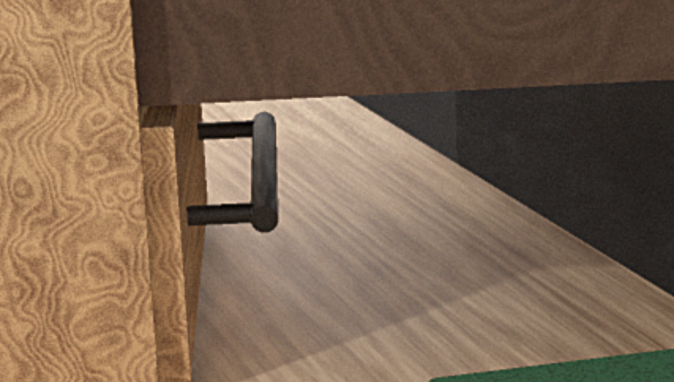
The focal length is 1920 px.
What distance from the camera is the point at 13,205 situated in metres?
0.680

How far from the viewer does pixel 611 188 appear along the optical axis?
105.4 cm

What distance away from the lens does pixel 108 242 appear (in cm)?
68.5

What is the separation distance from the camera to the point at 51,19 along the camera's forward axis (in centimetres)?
66.2

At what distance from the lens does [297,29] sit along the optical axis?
677mm

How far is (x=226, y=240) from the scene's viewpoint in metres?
0.901

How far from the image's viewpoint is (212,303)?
815 millimetres

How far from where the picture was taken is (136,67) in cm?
67.8

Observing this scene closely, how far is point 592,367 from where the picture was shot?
0.620 meters
